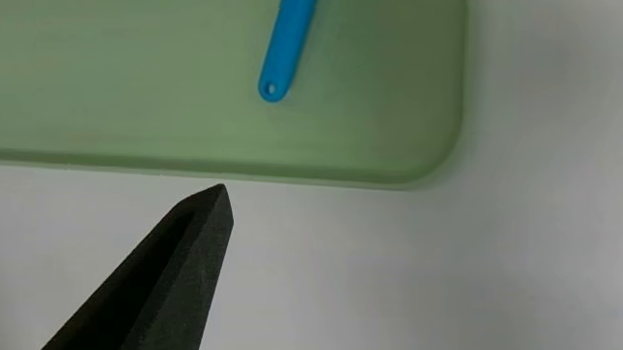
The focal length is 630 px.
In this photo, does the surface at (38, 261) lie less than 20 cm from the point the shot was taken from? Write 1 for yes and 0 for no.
0

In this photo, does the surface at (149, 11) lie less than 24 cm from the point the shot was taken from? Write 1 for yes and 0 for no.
0

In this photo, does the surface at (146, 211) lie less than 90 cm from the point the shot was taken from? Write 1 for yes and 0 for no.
1

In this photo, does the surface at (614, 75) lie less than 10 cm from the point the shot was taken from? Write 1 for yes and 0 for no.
0

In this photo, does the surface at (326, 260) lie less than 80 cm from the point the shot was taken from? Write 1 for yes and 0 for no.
1

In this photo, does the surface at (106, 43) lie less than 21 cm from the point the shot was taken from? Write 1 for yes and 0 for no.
0

